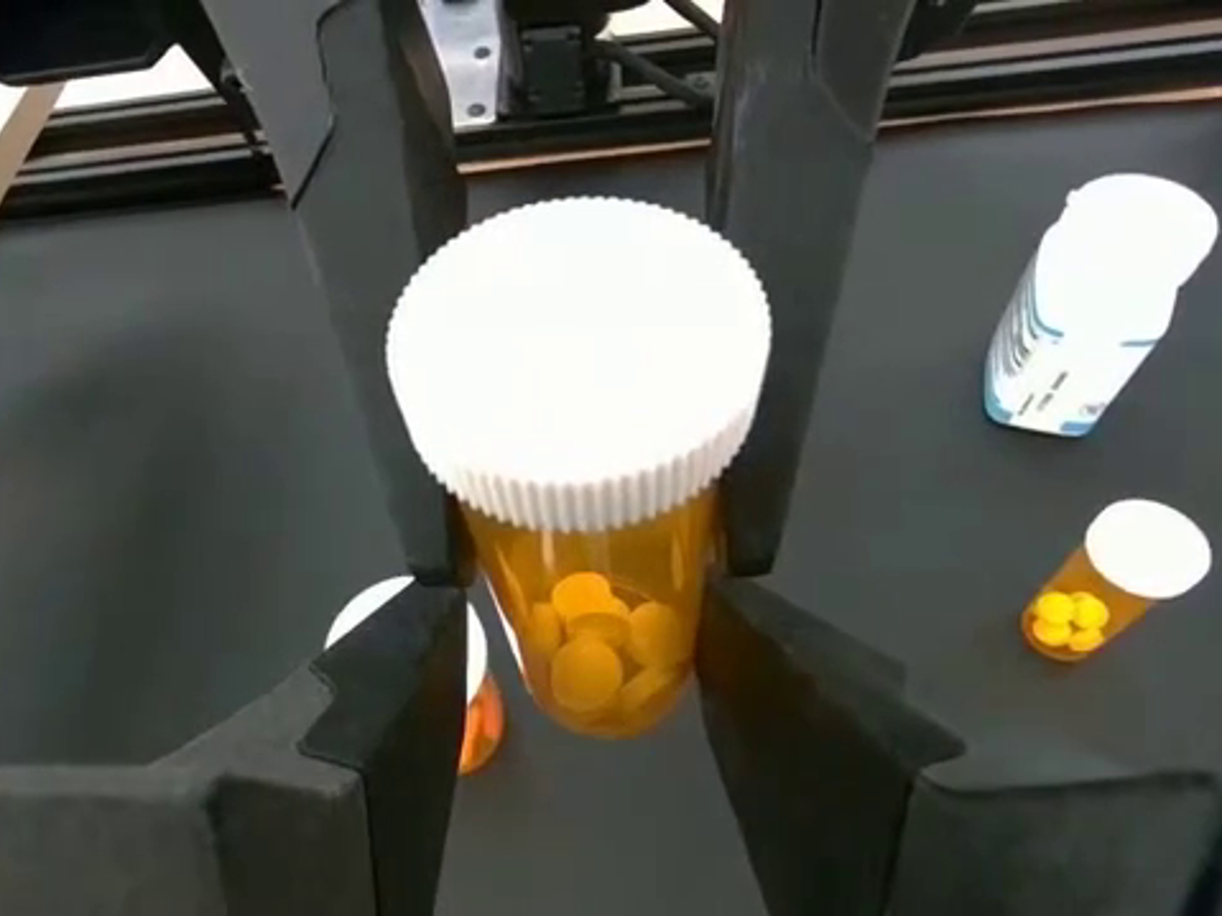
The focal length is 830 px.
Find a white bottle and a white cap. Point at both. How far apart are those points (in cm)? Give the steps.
White bottle: pixel (1131, 241), depth ≈ 25.0 cm
White cap: pixel (580, 322), depth ≈ 5.9 cm
Gap across the image ≈ 19.6 cm
Depth gap = 25.0 − 5.9 = 19.1 cm
Total distance = √(gap across the image² + depth gap²) = √(19.6² + 19.1²) = 27.4 cm
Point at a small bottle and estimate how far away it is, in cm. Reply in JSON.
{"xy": [1141, 560], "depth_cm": 21.8}
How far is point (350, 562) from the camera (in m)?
0.325
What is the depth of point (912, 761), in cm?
5.9
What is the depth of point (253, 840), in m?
0.041
